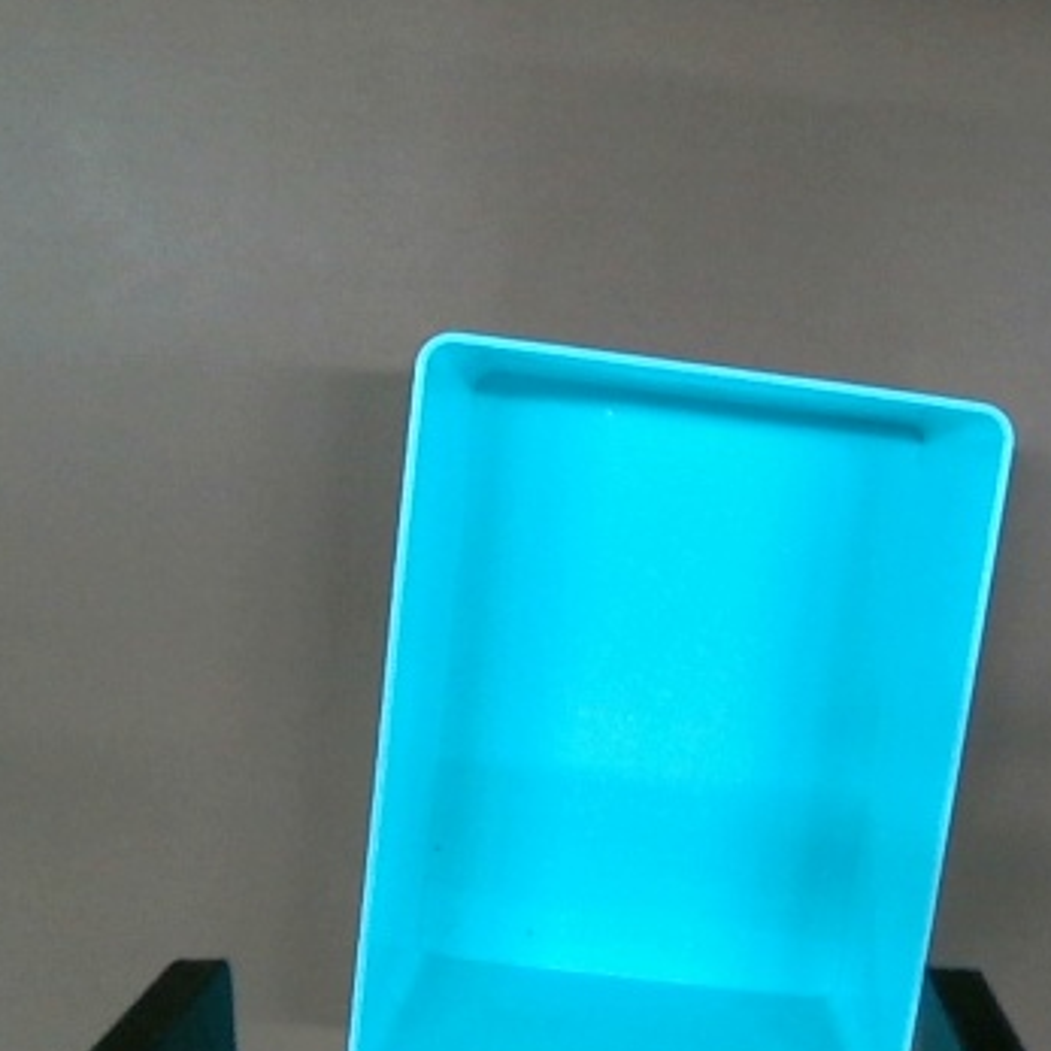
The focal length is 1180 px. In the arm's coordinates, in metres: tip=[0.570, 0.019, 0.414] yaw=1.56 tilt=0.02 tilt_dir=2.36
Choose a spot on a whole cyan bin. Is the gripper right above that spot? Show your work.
Whole cyan bin: at (695, 589)
Going straight down, the gripper lands at: (625, 600)
Gap right in the picture ≈ 0.034 m
Gap up in the picture ≈ 0.005 m
Picture right, in the arm's axes = (cos(yaw), sin(yaw)) = (cos(1.56), sin(1.56)) = (0.011, 1.000)
Picture up, in the arm's axes = (-sin(yaw), cos(yaw)) = (-1.000, 0.011)
Move = gap right * picture right + gap up * picture up = 0.034 * (0.011, 1.000) + 0.005 * (-1.000, 0.011) = (-0.005, 0.034) m
New position = tip + move = (0.570, 0.019) + (-0.005, 0.034) = (0.565, 0.053) m
Length of the move = sqrt((-0.005)^2 + 0.034^2) = 0.034 m
Lined up (within 0.02 m)? 0.034 >= 0.02, so no
